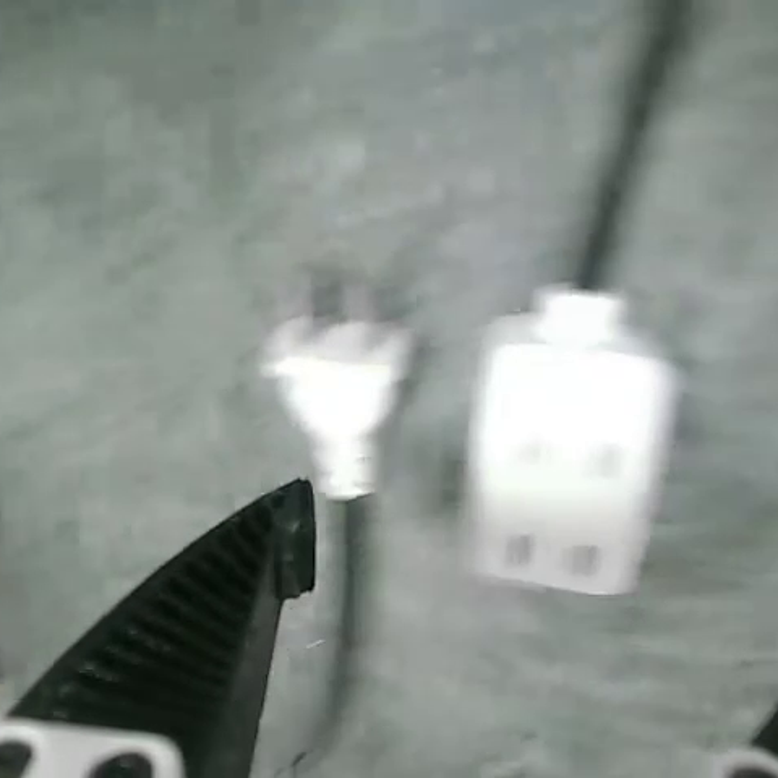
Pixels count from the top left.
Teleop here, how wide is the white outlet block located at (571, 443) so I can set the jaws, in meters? 0.038 m
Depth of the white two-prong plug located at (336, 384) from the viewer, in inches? 5.7 in
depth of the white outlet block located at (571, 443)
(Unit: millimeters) 144 mm
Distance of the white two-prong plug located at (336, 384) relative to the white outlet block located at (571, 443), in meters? 0.048 m
